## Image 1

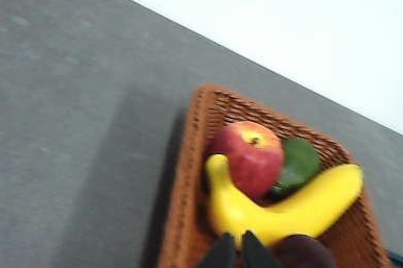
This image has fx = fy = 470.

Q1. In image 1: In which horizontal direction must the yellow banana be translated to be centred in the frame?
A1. left

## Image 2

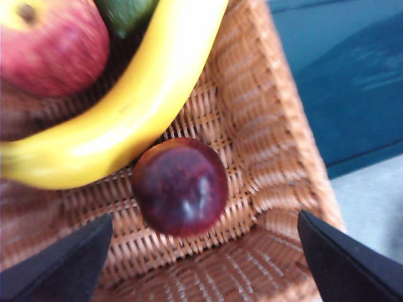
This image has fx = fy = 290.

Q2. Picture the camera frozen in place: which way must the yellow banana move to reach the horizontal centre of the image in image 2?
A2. right

